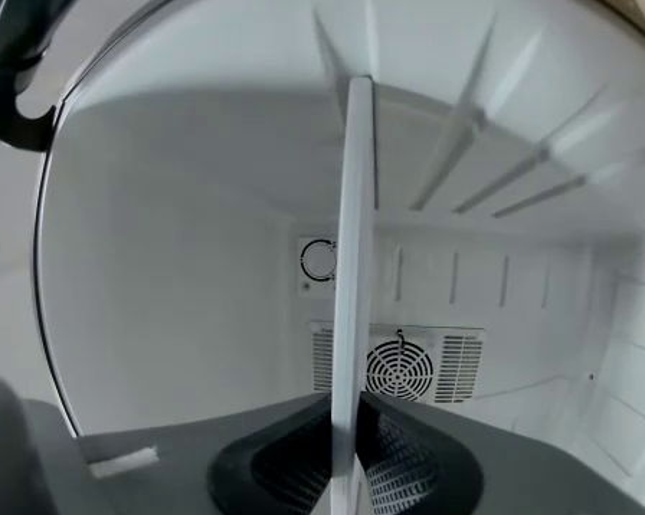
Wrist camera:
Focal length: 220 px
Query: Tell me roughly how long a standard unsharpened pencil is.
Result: A standard unsharpened pencil is about 19 centimetres long.
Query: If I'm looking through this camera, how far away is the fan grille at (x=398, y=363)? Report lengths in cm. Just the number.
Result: 20.7
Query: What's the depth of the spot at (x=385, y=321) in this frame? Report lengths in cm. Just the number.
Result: 21.6
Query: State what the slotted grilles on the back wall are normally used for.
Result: letting air flow through
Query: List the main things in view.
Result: white walls, upright white panel, round vent, slotted vents, dark gripper fingers
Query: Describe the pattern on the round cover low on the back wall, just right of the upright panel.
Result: concentric black and white rings
